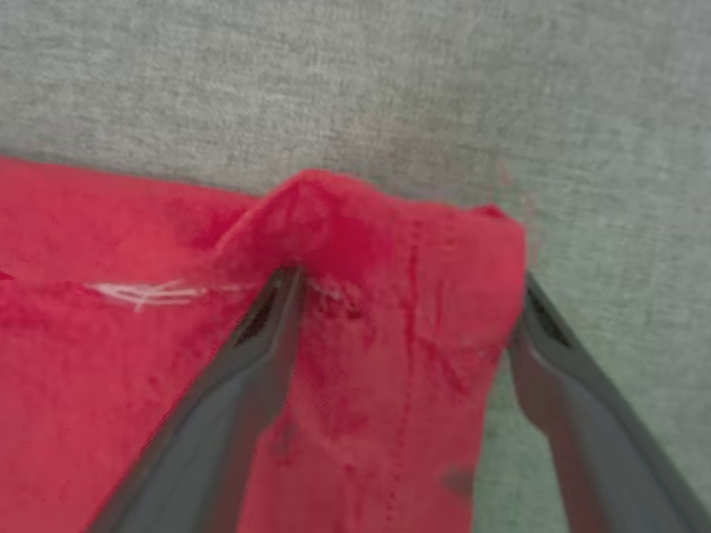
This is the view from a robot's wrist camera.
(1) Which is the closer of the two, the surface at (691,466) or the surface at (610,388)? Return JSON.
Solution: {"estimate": "surface at (610,388)"}
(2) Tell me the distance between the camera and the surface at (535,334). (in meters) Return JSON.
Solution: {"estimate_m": 0.083}
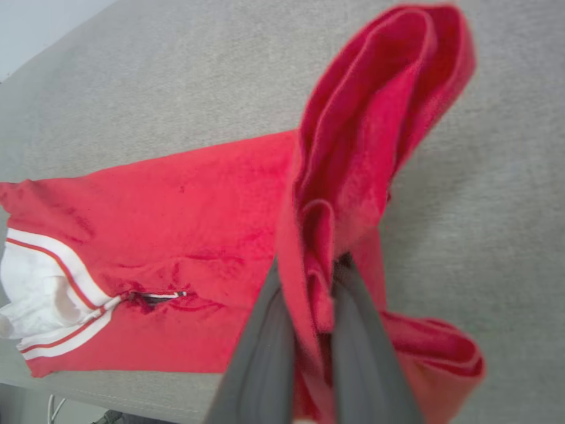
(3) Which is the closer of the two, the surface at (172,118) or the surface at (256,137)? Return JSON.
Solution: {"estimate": "surface at (256,137)"}
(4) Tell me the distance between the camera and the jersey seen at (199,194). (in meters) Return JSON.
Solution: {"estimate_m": 0.203}
